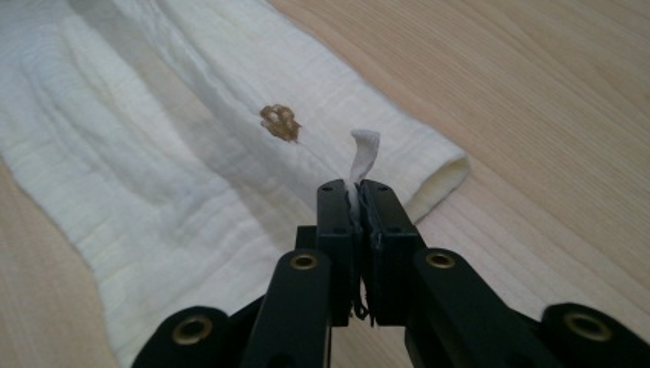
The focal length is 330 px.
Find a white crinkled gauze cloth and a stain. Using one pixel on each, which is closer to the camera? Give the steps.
White crinkled gauze cloth: at (141, 80), depth ≈ 19.2 cm
Stain: at (282, 126), depth ≈ 16.6 cm
Comparison: 16.6 < 19.2
Closer to the camera: stain
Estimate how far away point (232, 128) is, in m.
0.173
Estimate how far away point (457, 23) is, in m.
0.217
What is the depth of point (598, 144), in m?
0.174
